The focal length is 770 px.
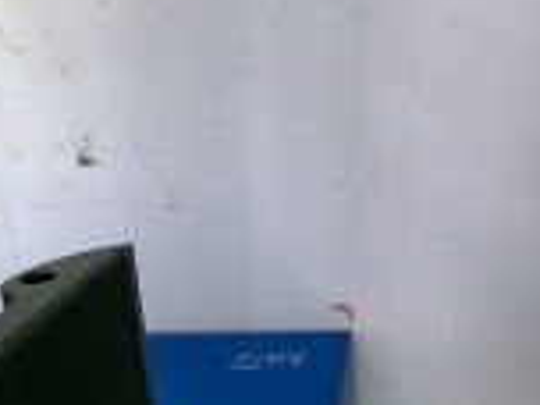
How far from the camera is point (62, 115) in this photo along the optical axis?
371mm

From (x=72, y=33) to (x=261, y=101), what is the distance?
0.272ft

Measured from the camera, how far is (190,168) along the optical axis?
0.369 meters

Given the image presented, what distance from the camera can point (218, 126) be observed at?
14.21 inches

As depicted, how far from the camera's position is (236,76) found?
35.4 centimetres

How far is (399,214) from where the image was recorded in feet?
1.176

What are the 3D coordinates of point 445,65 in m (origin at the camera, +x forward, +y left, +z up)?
(0.336, -0.077, 0.060)

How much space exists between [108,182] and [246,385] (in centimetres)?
11.4

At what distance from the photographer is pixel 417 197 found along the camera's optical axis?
0.355 meters

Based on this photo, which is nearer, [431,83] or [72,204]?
[431,83]

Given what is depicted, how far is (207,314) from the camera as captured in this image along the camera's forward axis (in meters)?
0.388

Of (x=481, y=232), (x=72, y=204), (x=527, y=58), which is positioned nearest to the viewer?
(x=527, y=58)

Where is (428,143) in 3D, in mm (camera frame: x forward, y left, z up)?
(347, -72, 27)

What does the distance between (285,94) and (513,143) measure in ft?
0.342

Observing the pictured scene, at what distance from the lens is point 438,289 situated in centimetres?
36.6

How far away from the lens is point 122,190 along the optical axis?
377 mm

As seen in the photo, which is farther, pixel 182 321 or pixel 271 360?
pixel 182 321

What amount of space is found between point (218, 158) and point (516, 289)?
0.153 meters

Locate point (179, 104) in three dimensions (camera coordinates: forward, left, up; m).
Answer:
(0.361, 0.037, 0.043)

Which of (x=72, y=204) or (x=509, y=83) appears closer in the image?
(x=509, y=83)

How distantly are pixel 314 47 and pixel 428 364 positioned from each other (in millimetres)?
162

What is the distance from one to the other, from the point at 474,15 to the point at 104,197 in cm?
18.6

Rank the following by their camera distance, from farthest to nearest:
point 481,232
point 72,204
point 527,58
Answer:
point 72,204, point 481,232, point 527,58
